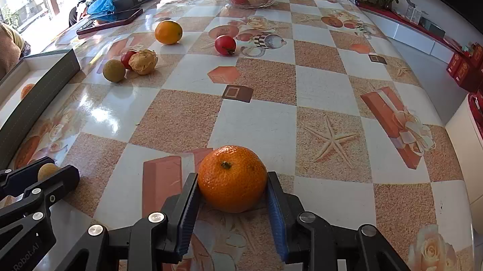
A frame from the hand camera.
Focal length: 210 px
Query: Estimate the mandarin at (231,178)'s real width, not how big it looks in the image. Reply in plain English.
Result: About 0.035 m, judging by the image.
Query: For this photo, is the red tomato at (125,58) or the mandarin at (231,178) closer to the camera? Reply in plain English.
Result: That would be the mandarin.
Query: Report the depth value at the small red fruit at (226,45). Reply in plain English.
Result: I'd estimate 0.213 m.
